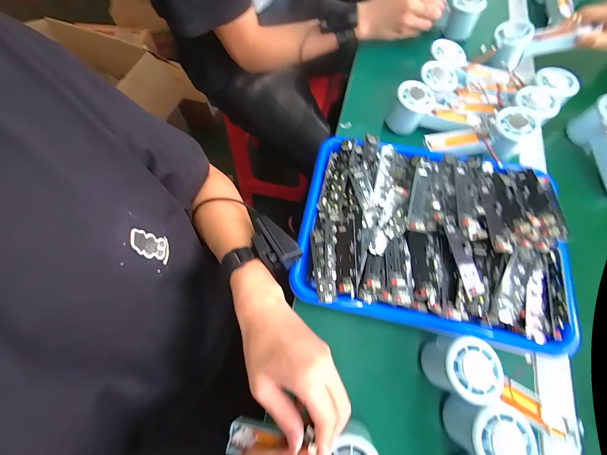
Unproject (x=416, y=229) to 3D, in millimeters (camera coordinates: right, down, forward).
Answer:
(136, 2, 314)

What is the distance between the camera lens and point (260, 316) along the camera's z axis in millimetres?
259

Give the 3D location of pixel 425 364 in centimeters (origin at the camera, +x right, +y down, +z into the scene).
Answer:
(14.3, 16.1, 30.4)

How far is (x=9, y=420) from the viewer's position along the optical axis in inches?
6.08

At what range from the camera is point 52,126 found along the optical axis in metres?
0.174

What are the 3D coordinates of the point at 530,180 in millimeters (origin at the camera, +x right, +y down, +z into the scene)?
(312, -65, 359)

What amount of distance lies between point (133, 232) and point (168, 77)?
3.983ft

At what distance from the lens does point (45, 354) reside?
0.161 meters

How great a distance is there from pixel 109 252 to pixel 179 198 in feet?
0.335

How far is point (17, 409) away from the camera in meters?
0.156

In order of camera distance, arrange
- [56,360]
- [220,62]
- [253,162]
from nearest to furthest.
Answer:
1. [56,360]
2. [220,62]
3. [253,162]

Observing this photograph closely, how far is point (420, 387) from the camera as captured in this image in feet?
1.045

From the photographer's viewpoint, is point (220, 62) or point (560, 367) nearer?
point (560, 367)

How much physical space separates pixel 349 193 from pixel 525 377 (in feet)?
0.939

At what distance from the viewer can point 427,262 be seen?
0.309 m

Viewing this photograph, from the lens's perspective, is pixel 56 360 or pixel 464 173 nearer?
pixel 56 360

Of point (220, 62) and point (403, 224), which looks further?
point (220, 62)

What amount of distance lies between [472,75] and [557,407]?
18.71 inches

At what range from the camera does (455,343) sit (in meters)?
0.270

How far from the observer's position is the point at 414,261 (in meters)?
0.317

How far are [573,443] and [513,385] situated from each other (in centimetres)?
7.3

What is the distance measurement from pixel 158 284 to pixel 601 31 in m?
0.729

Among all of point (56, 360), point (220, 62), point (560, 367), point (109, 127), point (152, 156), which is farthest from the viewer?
point (220, 62)
